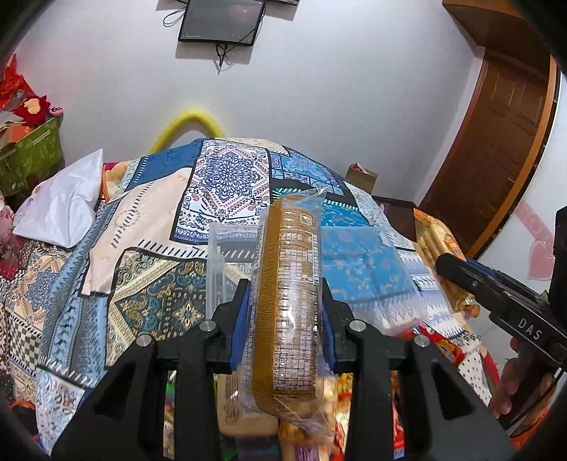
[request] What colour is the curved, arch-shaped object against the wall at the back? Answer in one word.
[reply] Yellow
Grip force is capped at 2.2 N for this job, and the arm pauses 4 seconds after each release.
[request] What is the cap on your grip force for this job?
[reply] 2.2 N
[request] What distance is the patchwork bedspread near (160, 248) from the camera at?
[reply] Around 0.290 m.
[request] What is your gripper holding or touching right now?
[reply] It is holding a clear plastic-wrapped package with a brown, printed front.
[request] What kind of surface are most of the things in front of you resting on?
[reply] A patchwork-patterned bedspread
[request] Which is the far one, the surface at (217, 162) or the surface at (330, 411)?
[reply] The surface at (217, 162).
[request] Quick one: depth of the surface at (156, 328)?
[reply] Around 0.216 m.
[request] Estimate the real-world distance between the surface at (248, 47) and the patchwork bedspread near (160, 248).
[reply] Around 1.140 m.
